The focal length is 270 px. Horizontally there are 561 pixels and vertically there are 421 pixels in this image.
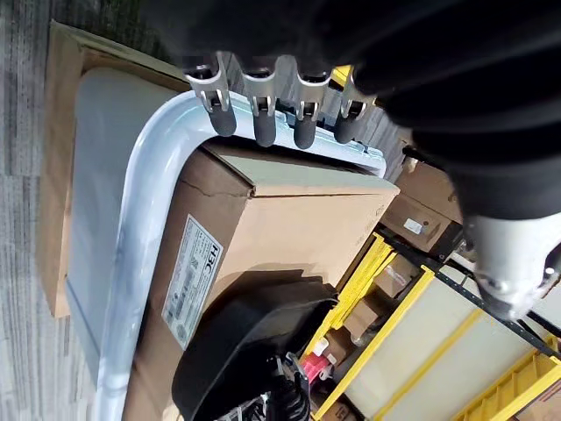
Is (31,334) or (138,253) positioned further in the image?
(31,334)

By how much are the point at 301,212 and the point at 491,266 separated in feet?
0.52

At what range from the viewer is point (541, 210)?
7.0 centimetres

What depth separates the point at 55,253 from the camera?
0.49m

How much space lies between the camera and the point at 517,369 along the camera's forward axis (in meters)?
1.60

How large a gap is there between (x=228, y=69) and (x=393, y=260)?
1476mm

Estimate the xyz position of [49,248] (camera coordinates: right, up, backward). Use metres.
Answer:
(-0.460, -0.050, -0.511)

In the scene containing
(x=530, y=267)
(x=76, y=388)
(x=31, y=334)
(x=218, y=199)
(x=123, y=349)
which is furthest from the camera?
(x=76, y=388)

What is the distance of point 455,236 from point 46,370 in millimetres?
1867

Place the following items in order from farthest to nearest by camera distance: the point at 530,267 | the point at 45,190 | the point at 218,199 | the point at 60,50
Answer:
the point at 45,190 > the point at 60,50 > the point at 218,199 > the point at 530,267

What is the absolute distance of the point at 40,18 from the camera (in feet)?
1.27

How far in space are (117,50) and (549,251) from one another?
559 millimetres

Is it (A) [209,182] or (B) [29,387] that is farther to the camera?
(B) [29,387]

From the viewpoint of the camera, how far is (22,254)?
56.7 cm

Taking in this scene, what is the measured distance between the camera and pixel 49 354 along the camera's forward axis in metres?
0.78

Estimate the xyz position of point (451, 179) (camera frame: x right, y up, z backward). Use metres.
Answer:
(0.052, 0.014, -0.084)

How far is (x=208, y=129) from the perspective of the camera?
0.647ft

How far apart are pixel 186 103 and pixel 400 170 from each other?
1.62 m

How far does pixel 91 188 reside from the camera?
0.34 metres

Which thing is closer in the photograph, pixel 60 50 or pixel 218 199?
pixel 218 199

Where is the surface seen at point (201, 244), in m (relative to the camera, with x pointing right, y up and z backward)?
(-0.068, -0.017, -0.212)

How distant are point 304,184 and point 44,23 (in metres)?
0.50

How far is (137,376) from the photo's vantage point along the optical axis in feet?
1.00
